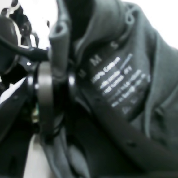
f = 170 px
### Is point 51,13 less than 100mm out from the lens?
no

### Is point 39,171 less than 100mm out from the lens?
no

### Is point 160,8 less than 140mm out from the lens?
no

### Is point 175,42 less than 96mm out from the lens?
no

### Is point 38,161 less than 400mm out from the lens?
yes

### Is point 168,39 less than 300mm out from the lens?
yes

